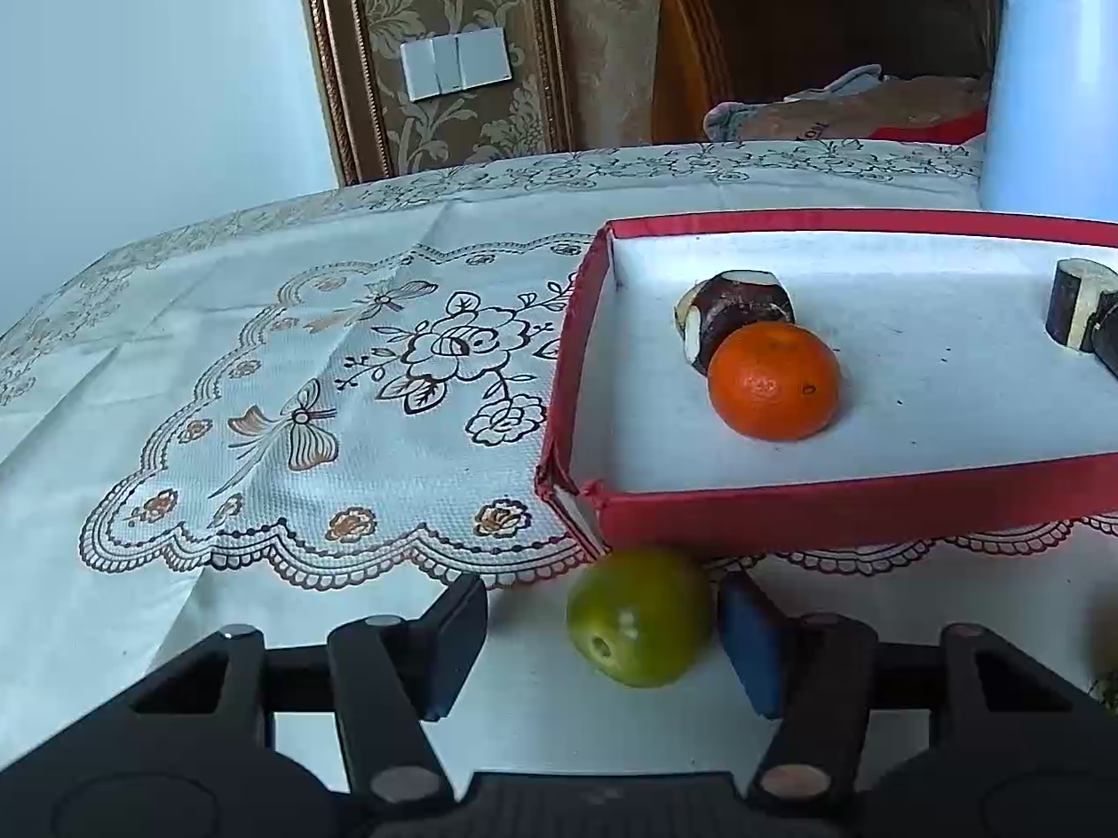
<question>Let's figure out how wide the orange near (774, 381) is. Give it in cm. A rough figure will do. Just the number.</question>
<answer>4</answer>
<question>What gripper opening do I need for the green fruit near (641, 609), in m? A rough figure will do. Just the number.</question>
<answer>0.03</answer>
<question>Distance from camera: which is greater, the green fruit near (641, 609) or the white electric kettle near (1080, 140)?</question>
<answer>white electric kettle</answer>
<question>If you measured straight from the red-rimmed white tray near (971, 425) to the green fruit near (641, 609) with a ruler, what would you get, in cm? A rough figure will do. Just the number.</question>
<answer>15</answer>
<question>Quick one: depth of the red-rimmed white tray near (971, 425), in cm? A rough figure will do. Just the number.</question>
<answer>22</answer>
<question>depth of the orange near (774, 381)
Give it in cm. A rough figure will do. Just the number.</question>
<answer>20</answer>
